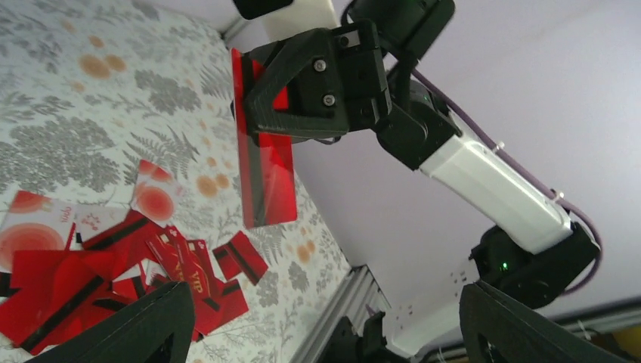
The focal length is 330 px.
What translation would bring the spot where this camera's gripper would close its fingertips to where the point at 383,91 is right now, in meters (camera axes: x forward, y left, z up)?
(0.117, -0.038, 0.092)

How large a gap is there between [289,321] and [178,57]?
0.542 meters

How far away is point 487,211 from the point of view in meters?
0.342

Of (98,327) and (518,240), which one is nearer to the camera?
(98,327)

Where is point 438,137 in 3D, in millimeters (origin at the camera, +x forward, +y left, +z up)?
(297, -106, 39)

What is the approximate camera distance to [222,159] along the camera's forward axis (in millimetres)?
618

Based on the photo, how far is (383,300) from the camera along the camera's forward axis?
883 mm

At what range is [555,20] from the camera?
61.7 cm

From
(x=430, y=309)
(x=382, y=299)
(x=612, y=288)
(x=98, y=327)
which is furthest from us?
(x=382, y=299)

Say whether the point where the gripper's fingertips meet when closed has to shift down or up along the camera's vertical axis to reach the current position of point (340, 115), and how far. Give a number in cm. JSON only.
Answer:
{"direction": "up", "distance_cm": 7.5}

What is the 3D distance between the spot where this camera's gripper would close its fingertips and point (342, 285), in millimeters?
704

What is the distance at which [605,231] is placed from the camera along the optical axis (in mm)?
665

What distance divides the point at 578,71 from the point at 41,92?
875 mm

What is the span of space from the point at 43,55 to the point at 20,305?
31.6 cm

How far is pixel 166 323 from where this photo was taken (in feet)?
0.259

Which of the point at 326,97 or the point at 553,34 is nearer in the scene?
the point at 326,97

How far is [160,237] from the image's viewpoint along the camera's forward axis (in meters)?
0.439

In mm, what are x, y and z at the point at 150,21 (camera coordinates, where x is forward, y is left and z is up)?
(624, 330, 306)

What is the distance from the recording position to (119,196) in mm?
423

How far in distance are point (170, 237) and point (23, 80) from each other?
0.256 metres

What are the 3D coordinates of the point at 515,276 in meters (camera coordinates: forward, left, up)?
(0.376, -0.224, -0.111)

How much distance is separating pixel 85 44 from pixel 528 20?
0.779 m

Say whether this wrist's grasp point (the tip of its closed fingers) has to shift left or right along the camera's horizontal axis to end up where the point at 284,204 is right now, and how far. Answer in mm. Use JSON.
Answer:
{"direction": "left", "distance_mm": 22}

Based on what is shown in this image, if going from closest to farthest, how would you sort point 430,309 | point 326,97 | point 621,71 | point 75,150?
point 326,97
point 75,150
point 430,309
point 621,71

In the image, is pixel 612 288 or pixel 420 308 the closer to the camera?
pixel 420 308

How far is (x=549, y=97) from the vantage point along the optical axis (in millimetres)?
648

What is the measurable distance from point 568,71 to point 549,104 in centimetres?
6.7
